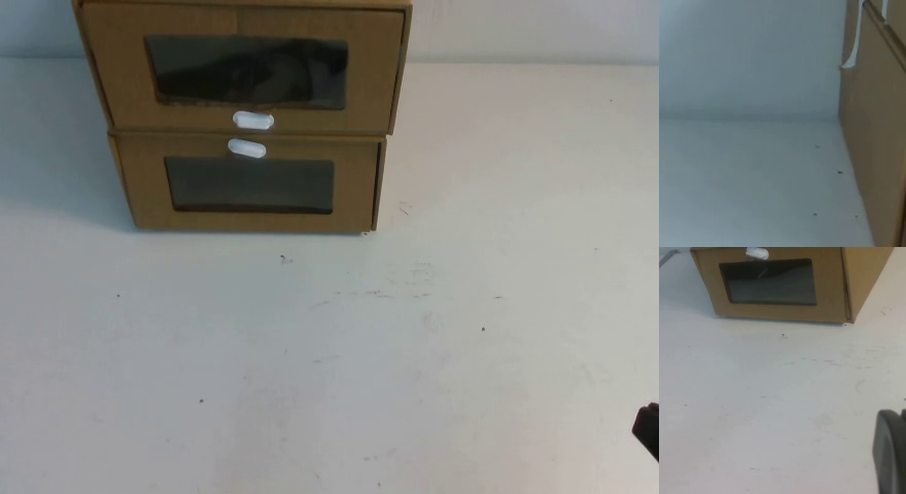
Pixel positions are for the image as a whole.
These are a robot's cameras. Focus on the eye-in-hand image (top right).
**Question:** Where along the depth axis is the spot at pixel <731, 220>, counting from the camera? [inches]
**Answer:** Approx. 20.3 inches.

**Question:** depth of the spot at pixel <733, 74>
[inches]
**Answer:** Approx. 27.0 inches.

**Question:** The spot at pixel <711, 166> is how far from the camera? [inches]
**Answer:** Approx. 23.7 inches.

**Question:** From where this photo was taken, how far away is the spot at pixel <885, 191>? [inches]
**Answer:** Approx. 17.9 inches.

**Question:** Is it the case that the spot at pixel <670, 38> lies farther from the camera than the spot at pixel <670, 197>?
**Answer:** Yes.

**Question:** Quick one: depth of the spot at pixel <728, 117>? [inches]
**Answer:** Approx. 27.6 inches.

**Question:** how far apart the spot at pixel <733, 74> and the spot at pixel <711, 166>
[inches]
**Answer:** Approx. 4.6 inches.

